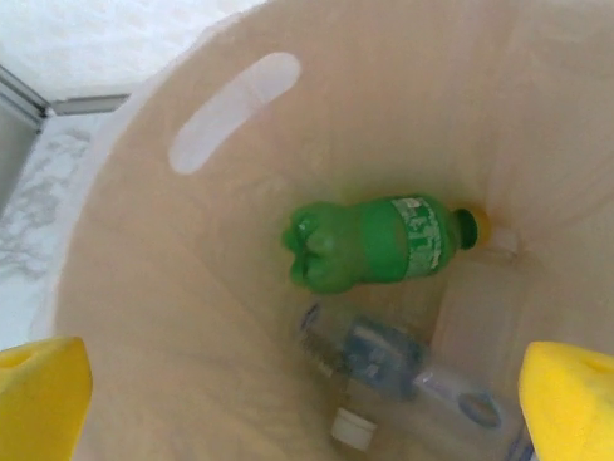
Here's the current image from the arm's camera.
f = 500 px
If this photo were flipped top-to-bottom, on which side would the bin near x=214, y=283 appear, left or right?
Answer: left
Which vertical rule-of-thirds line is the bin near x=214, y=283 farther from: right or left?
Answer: right
